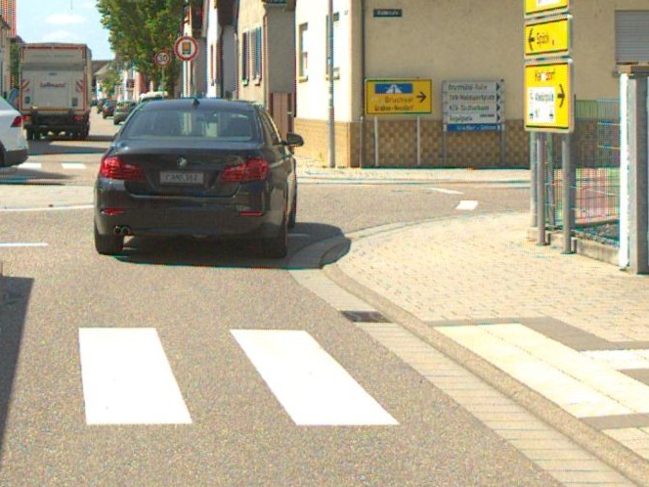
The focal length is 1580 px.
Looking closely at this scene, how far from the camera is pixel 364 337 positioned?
1028 centimetres

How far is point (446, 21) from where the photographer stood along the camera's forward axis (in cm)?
3272

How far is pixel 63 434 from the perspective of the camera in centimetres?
723

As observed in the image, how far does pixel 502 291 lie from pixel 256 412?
4.93 metres

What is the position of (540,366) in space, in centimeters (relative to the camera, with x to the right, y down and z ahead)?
(122, 66, 915)

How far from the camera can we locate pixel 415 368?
9.25m

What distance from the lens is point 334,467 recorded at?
22.3 feet

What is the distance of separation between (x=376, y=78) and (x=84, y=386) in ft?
80.7

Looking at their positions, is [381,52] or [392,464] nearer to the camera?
[392,464]

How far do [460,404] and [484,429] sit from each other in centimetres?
55

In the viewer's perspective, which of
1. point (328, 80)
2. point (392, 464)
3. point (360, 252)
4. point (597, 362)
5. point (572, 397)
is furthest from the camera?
point (328, 80)

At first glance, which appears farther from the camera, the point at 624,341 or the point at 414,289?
the point at 414,289

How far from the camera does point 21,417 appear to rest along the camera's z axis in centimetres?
756

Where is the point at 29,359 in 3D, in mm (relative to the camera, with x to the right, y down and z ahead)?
(-1725, 644, 9221)

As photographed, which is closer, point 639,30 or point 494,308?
point 494,308

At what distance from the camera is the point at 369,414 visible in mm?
7903

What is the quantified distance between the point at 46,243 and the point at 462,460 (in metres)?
9.90

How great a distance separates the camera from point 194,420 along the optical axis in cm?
762

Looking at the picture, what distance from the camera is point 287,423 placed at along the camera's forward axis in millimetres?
7557

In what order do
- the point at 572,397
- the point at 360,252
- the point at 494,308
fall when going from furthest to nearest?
1. the point at 360,252
2. the point at 494,308
3. the point at 572,397

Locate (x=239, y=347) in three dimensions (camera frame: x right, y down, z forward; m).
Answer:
(-0.52, 0.61, 9.79)

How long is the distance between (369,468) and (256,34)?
42698 millimetres

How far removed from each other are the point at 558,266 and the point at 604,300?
211 cm
